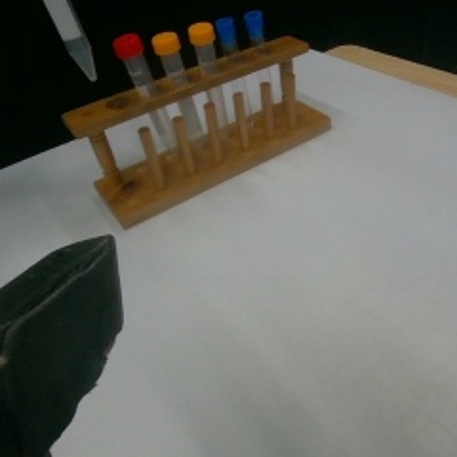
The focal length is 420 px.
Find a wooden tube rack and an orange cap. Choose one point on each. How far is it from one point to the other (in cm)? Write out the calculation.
Wooden tube rack: pixel (147, 187), depth ≈ 37.2 cm
Orange cap: pixel (166, 44), depth ≈ 33.8 cm
Offset across the image ≈ 11.7 cm
Depth offset = 37.2 - 33.8 = 3.4 cm
Total distance = sqrt(offset across the image^2 + depth offset^2) = sqrt(11.7^2 + 3.4^2) = 12.2 cm
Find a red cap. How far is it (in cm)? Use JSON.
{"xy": [126, 42], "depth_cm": 31.5}
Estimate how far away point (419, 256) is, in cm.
30.8
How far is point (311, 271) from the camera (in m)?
0.305
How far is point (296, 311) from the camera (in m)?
0.280
